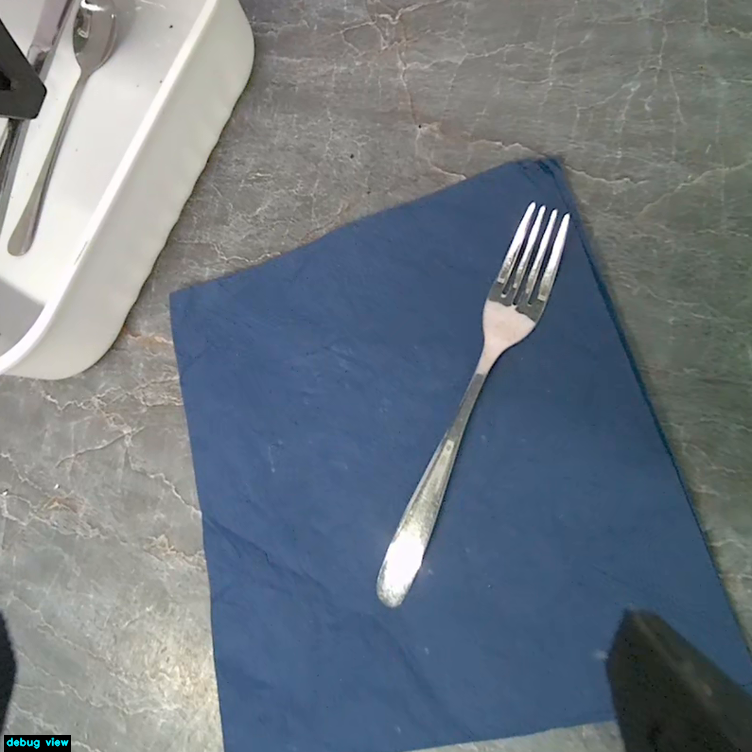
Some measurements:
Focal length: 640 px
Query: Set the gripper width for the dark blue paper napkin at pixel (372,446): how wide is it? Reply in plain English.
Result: It's about 0.199 metres across.
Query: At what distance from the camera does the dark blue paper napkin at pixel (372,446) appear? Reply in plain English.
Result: Around 0.278 metres.
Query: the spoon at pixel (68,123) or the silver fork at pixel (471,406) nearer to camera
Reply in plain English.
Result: The silver fork sits closer.
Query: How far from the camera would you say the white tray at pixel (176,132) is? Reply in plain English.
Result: Its depth is about 0.314 metres.
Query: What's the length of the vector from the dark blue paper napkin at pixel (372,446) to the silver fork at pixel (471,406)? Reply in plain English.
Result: Looks like 0.046 metres.
